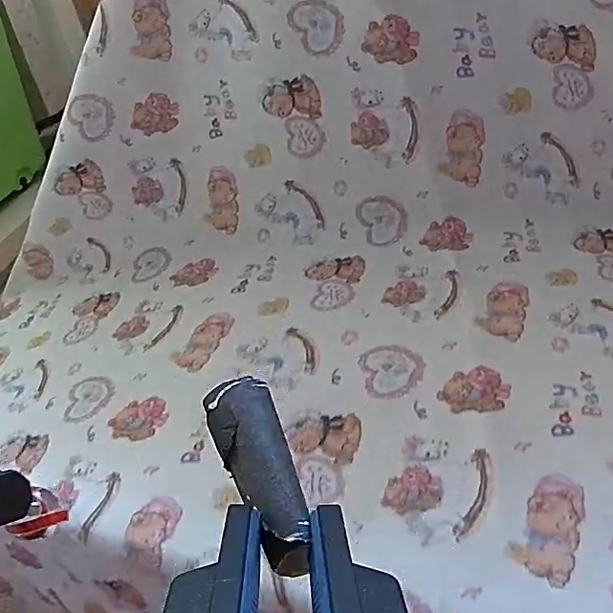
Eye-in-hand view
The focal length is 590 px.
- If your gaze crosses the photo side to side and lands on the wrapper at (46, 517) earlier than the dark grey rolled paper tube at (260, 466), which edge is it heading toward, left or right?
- Right.
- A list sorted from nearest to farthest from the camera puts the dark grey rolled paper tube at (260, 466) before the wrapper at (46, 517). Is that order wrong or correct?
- Correct.
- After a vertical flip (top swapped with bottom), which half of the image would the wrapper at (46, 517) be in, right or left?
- Left.
